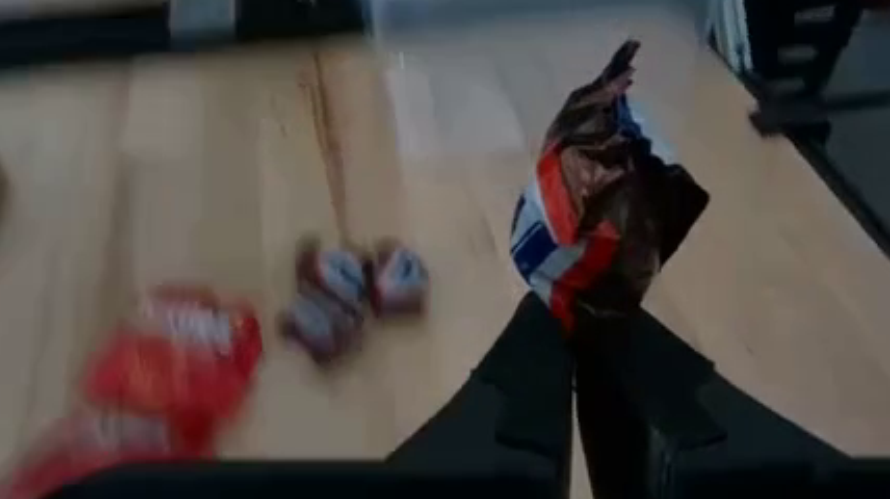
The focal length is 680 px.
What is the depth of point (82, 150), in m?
0.47
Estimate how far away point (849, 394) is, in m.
0.36
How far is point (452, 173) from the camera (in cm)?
46.6
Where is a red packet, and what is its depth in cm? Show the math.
Pixel: (173, 366)
Endpoints: (116, 336), (251, 376)
Size in the image = √((251 - 116)² + (376 - 336)²) = 141 px
Physical size ≈ 7.4 cm
Distance = focal length · physical size / size in the image = 680 · 7.4 / 141 = 35.7 cm
